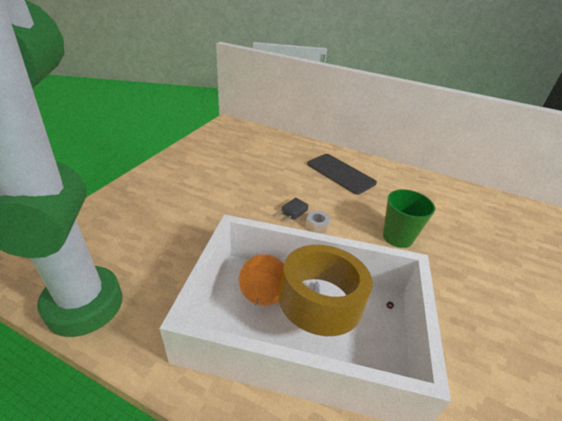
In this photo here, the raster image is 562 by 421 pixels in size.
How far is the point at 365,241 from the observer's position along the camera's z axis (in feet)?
1.994

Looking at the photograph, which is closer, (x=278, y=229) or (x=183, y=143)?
(x=278, y=229)

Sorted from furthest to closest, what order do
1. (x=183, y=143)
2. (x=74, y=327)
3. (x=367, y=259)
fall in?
1. (x=183, y=143)
2. (x=367, y=259)
3. (x=74, y=327)

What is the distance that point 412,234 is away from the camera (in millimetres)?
573

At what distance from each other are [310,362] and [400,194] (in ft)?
1.179

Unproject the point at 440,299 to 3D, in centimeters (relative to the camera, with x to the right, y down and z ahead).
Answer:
(24.0, 13.5, 51.8)

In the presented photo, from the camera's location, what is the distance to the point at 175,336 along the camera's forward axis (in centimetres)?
37.1

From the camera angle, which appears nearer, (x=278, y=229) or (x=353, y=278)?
(x=353, y=278)

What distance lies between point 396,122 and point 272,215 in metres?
0.377

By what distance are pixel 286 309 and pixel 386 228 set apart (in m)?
0.277

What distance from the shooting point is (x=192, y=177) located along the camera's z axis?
28.47 inches

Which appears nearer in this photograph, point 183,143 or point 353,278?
point 353,278

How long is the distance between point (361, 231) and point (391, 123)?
1.012ft

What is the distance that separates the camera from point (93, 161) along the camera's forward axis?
2.430 m

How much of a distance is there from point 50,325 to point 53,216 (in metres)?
0.174

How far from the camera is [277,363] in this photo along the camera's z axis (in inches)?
14.07

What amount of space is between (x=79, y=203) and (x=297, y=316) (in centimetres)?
27.0

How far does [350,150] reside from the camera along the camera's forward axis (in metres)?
0.865

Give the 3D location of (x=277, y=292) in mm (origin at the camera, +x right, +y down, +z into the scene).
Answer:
(-4, 107, 449)

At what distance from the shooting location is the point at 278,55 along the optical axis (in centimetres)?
82.3

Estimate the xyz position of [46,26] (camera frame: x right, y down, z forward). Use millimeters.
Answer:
(-224, -176, 330)

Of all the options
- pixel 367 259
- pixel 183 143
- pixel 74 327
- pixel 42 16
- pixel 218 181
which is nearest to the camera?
pixel 42 16

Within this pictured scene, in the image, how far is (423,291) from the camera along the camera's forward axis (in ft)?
1.417
